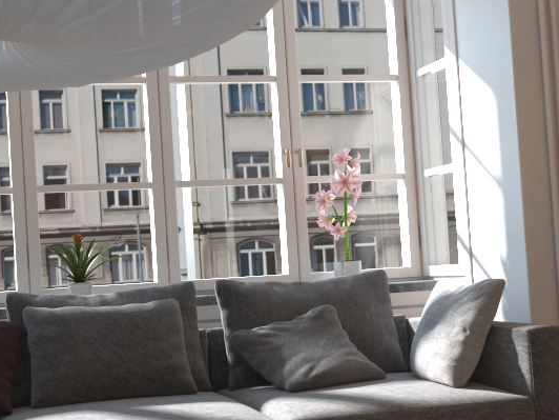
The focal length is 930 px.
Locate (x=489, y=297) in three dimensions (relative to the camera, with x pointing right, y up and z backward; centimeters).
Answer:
(80, -34, -366)

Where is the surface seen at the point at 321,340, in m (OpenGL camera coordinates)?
(0.17, -0.54, -3.89)

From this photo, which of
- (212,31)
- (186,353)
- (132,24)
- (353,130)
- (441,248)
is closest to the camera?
(132,24)

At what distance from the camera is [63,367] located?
11.6ft

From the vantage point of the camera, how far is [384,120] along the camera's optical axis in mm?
54499

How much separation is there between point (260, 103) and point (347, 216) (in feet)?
167

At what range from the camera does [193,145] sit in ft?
182

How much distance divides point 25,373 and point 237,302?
96 centimetres

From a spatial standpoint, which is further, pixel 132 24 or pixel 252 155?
pixel 252 155

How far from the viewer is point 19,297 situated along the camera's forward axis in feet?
12.5

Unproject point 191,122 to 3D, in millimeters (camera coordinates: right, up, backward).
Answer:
(-5269, 5221, -55601)

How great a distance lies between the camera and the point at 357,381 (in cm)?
378

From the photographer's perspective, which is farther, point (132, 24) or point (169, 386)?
point (169, 386)

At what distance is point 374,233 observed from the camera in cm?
5400

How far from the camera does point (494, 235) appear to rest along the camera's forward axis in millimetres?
4398

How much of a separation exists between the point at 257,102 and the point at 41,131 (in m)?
14.1

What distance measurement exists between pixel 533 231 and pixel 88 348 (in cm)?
199

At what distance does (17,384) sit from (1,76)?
1.72 metres

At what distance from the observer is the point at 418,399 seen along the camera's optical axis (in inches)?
134

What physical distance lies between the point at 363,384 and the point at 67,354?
1.17 metres

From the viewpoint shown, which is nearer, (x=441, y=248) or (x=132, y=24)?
(x=132, y=24)

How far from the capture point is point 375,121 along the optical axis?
54553mm

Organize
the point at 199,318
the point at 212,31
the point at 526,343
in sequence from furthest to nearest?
the point at 199,318, the point at 526,343, the point at 212,31
